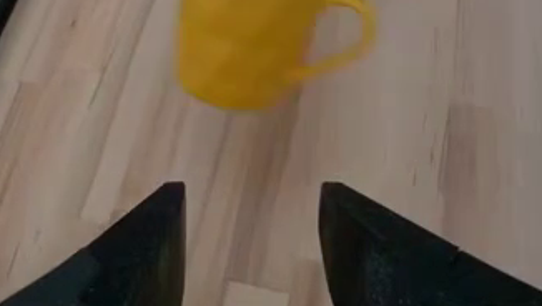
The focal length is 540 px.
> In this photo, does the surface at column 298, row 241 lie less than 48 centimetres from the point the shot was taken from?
Yes
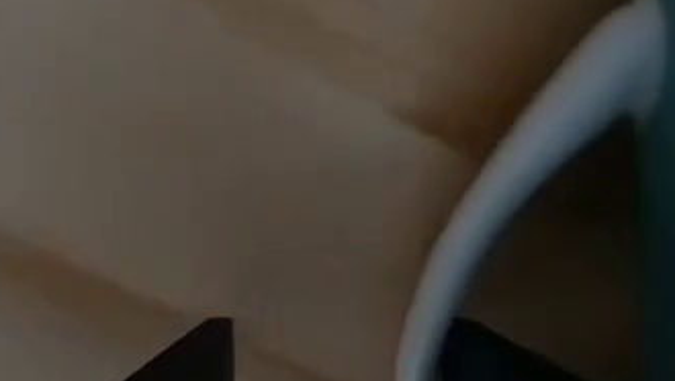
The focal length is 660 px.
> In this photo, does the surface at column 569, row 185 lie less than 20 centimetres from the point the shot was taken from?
Yes
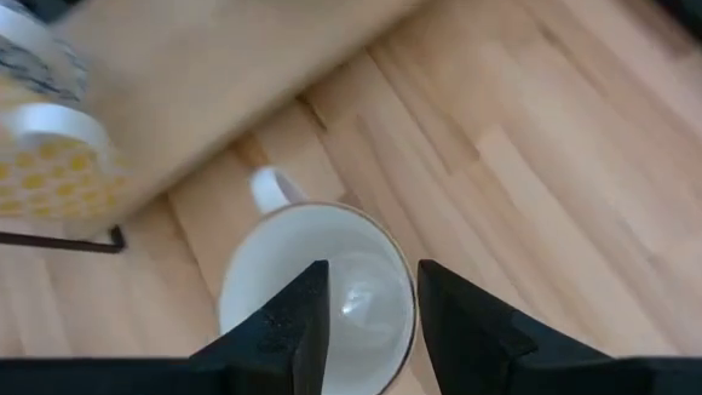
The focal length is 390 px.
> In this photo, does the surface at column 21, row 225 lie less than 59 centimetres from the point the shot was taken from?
Yes
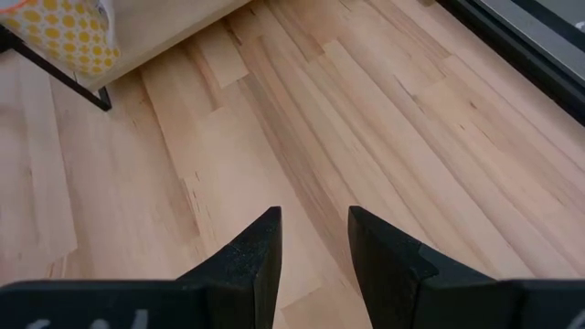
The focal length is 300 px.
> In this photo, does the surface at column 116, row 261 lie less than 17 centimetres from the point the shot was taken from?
No
